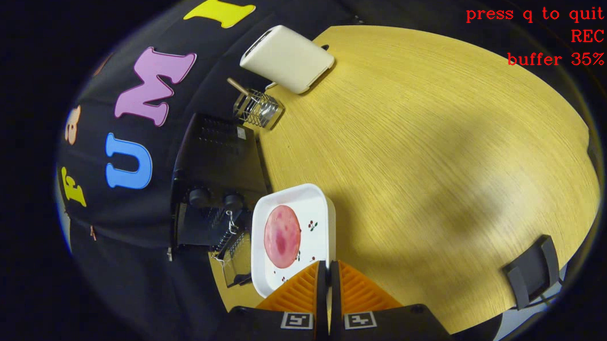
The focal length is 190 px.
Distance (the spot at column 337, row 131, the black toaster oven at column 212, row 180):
22 centimeters.
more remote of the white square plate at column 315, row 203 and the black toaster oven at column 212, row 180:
The black toaster oven.
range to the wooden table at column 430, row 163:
16 centimeters.
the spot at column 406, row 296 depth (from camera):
13 centimeters.
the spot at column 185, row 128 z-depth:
68 centimeters.
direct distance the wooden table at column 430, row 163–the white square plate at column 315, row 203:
13 centimeters.
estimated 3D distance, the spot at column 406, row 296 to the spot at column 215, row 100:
86 centimeters.
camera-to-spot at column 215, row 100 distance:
66 centimeters.
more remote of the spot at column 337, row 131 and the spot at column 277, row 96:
The spot at column 277, row 96.
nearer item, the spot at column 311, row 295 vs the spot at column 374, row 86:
The spot at column 311, row 295.
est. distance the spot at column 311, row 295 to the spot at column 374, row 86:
29 centimeters.
